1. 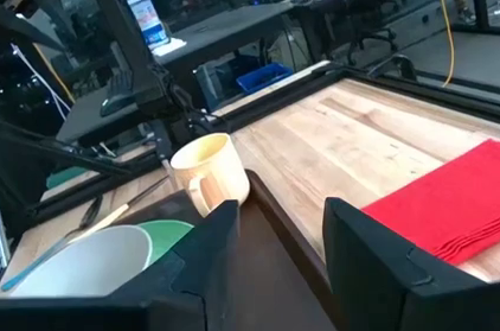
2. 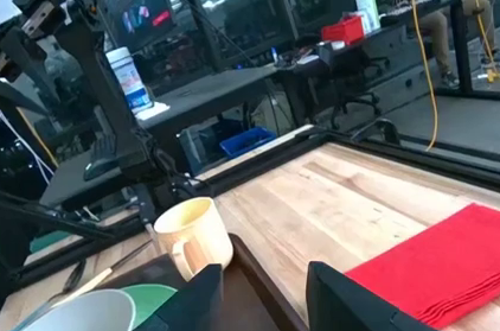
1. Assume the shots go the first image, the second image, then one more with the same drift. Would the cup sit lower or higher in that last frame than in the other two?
Lower
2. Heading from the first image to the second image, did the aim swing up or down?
Up
